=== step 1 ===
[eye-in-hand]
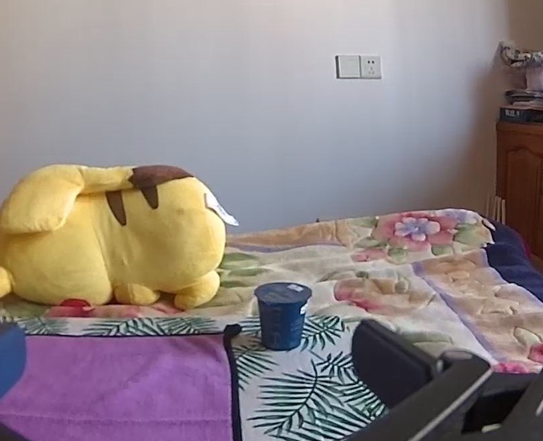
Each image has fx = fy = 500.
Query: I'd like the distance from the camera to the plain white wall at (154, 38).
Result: The camera is 64.8 inches from the plain white wall at (154, 38).
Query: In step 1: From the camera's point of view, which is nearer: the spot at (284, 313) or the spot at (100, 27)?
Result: Going with the spot at (284, 313).
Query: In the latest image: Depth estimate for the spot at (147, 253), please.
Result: 29.3 inches or so.
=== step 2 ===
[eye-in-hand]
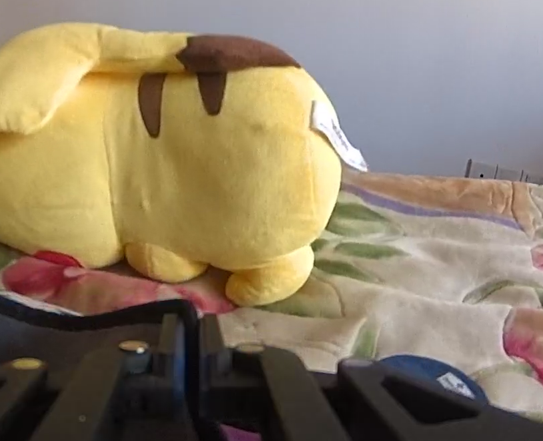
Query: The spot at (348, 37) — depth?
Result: Looks like 51.1 inches.
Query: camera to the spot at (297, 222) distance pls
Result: Estimated at 15.8 inches.
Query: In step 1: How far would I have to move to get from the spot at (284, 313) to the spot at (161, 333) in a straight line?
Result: I get 6.7 inches.
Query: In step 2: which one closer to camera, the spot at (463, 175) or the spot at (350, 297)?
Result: The spot at (350, 297) is closer.
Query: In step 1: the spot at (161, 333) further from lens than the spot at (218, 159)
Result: nope
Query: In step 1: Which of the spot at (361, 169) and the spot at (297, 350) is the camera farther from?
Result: The spot at (361, 169) is deeper.
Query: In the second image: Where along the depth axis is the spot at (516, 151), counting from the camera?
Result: Maybe 51.5 inches.
